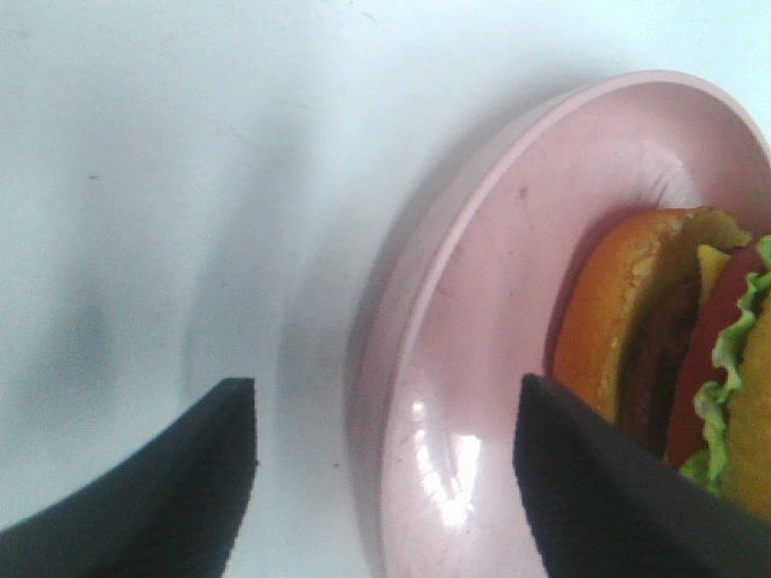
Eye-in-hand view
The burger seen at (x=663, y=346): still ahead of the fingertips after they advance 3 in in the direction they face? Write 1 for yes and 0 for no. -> 0
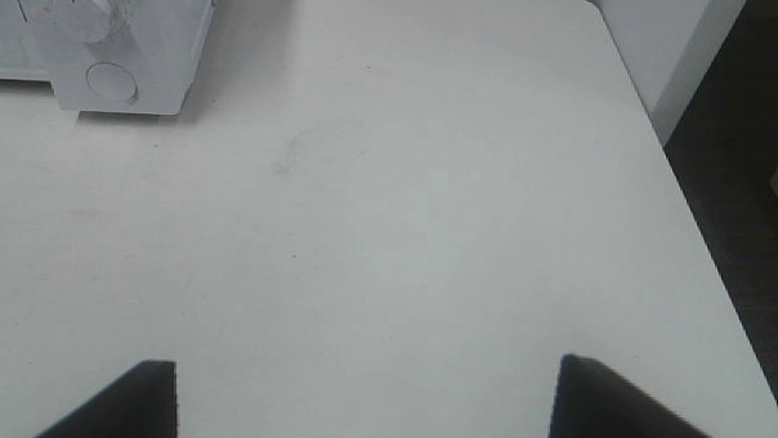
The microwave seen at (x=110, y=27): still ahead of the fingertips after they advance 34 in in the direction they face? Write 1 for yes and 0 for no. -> 0
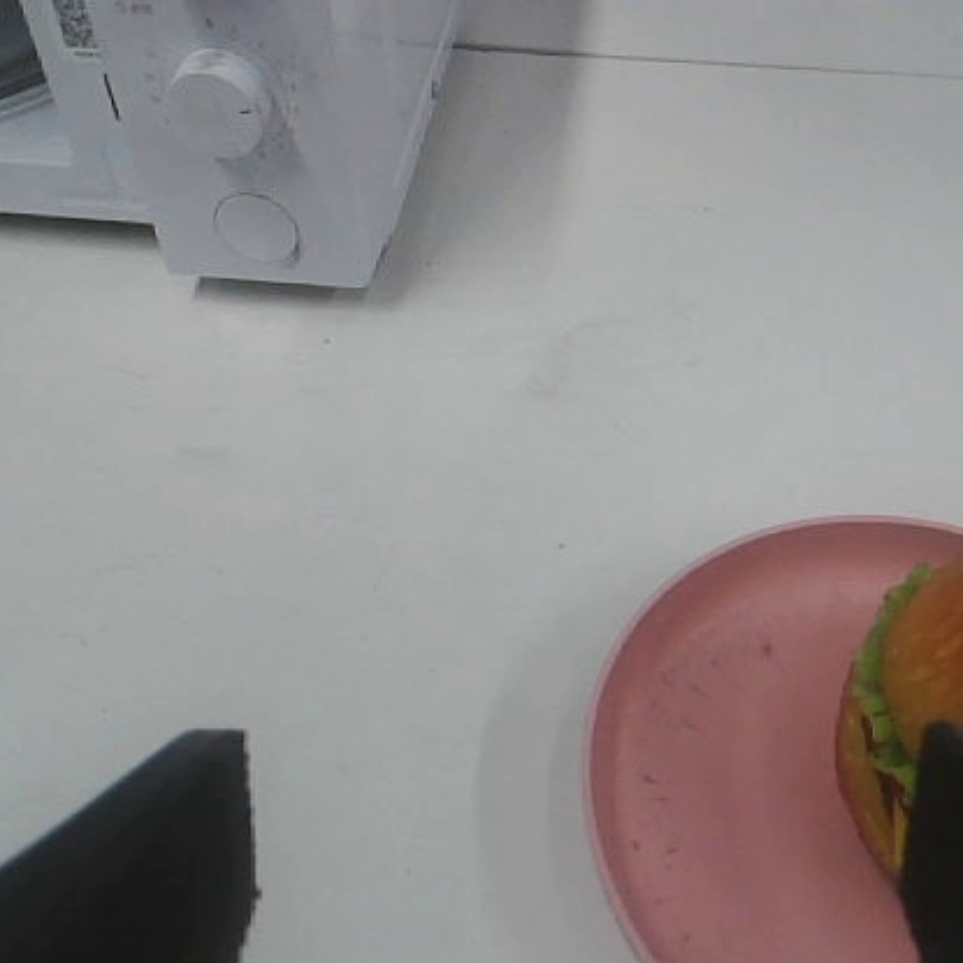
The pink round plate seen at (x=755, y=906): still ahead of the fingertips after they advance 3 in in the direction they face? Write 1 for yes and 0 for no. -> 1
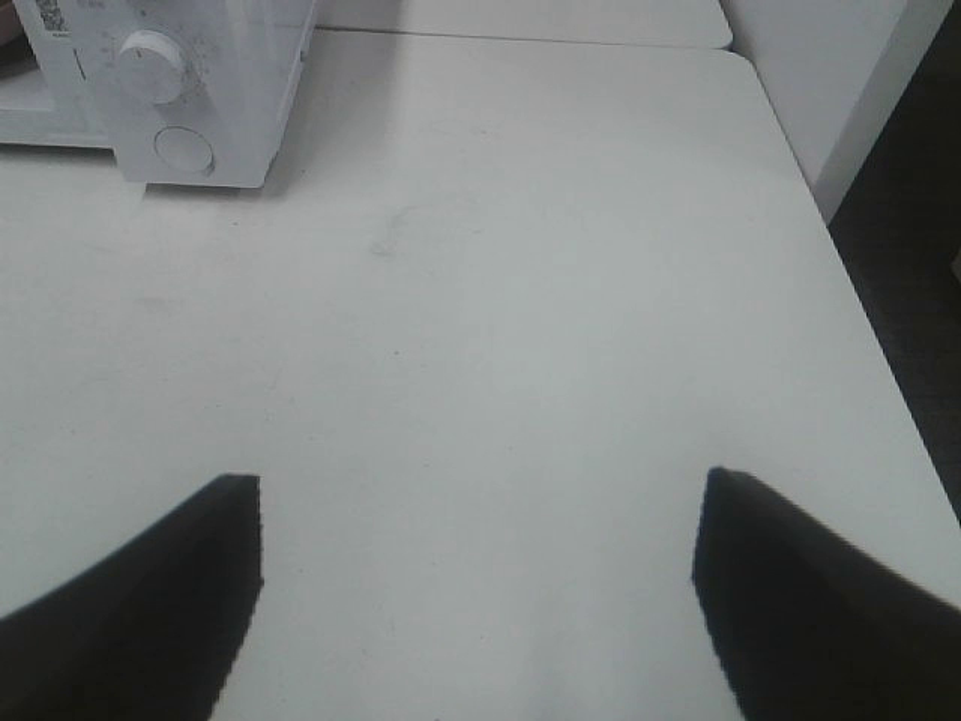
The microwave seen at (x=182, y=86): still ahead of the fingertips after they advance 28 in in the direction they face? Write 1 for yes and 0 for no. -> 0
